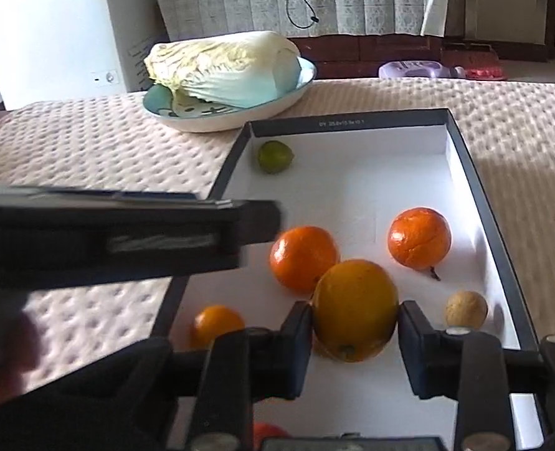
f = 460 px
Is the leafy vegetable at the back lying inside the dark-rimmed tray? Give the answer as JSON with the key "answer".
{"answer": "no"}
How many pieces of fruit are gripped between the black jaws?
There is one piece of fruit between the jaws.
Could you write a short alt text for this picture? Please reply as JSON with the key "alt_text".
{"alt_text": "A black gripper holds a round yellow-orange fruit above a white tray with a dark rim, with more fruit in the tray and a leafy vegetable on a dish behind it."}
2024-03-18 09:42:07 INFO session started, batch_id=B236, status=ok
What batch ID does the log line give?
B236
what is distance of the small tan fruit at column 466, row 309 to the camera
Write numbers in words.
twenty-two centimetres
